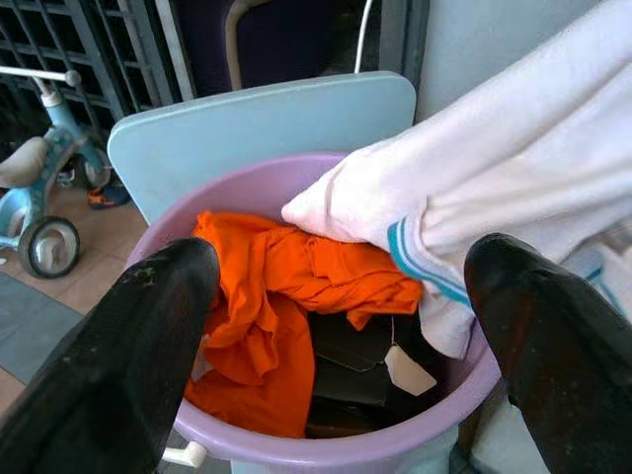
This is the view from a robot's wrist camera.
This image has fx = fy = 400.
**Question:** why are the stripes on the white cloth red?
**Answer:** they aren't red, the stripes on the white cloth are teal.

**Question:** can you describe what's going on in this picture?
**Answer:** two dark gripper fingers reach in over a round tub with fabric and some dark items inside. a white cloth with teal stripes hangs over the right side of the tub. a light blue panel stands behind it, and a small child's trike is parked on the tiled floor to the left.

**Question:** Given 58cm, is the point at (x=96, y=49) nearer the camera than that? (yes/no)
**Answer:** no

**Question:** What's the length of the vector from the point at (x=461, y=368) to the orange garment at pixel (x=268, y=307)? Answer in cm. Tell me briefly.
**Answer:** Straight line: 17.6cm.

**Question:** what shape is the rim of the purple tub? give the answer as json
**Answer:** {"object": "purple tub rim", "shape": "round"}

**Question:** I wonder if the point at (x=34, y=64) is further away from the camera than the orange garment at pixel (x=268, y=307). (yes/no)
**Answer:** yes

